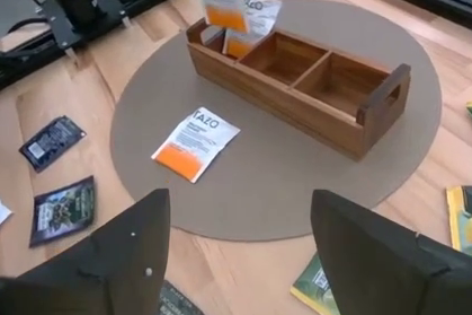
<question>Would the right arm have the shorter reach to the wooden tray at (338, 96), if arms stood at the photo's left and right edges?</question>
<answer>yes</answer>
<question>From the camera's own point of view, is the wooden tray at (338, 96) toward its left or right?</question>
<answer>right</answer>
